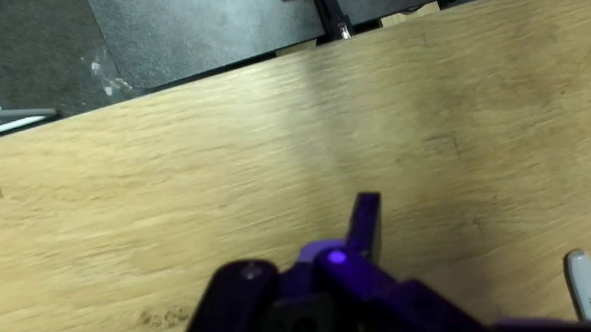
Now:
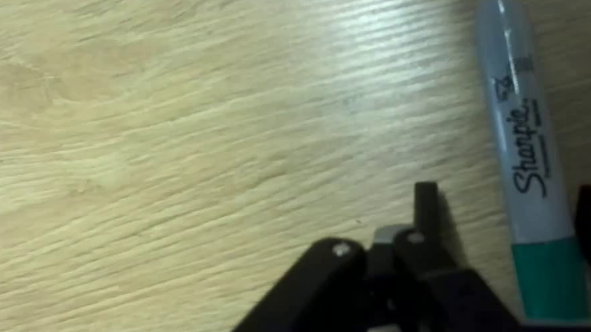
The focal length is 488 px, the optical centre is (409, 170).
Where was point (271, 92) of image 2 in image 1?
hidden
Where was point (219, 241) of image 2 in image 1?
out of view
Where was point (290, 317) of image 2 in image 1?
on the gripper
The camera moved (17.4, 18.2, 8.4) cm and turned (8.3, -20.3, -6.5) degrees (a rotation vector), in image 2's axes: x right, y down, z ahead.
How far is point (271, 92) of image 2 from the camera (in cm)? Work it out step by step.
Match in image 1: hidden, so can't triangulate
Estimated depth ≈ 19.1 cm
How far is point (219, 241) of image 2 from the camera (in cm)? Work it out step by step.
Match in image 1: out of view, so can't triangulate
Estimated depth ≈ 19.2 cm
